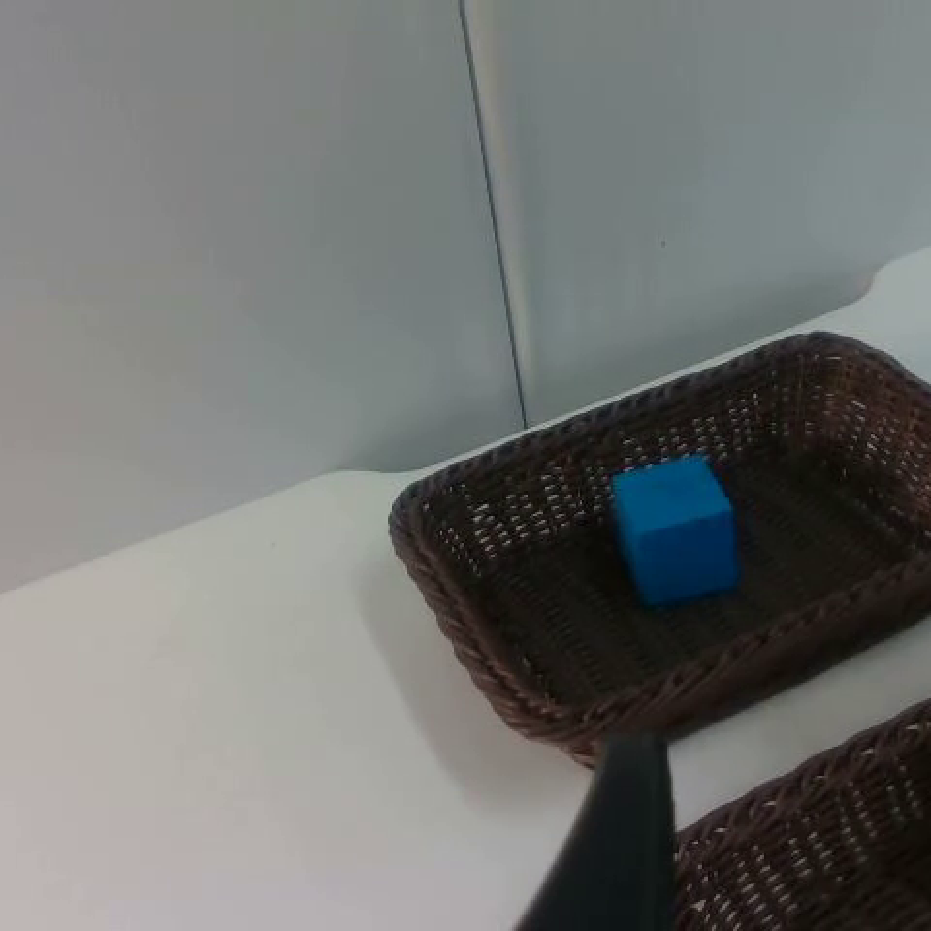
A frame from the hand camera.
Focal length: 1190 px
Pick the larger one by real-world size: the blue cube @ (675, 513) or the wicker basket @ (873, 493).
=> the wicker basket
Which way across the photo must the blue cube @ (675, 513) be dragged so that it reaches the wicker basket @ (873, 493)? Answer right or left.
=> right
